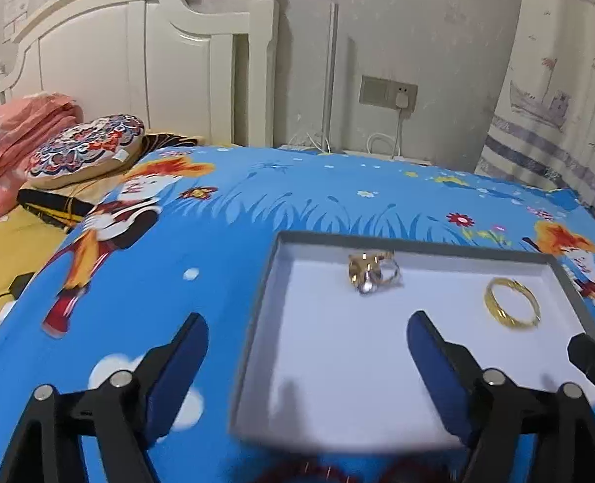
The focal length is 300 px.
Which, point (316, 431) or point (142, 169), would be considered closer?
point (316, 431)

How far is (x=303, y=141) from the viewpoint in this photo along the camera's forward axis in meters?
0.93

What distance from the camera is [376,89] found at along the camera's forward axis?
2.678 ft

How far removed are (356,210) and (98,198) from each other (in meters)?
0.54

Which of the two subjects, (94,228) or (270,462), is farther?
(94,228)

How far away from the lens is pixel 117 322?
0.20 m

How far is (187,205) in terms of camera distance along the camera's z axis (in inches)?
13.27

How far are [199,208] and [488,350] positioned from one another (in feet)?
1.05

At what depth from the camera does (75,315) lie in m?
0.20

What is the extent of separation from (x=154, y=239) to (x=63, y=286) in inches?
4.29

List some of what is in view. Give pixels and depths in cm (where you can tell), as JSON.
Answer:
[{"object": "curtain", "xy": [579, 62]}, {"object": "patterned cushion", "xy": [87, 148], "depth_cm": 57.0}, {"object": "gold bangle", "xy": [513, 303]}, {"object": "white headboard", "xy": [137, 57], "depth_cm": 78.0}]

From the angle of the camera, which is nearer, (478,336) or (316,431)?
(316,431)

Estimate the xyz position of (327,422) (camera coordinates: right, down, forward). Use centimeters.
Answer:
(1.6, 10.5, 15.3)

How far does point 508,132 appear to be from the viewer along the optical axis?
56.6 centimetres

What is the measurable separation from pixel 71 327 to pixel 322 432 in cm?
20.7

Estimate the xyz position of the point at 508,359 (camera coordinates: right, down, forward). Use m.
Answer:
(0.162, 0.092, 0.180)

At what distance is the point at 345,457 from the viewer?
5.36 inches

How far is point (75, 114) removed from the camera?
883mm
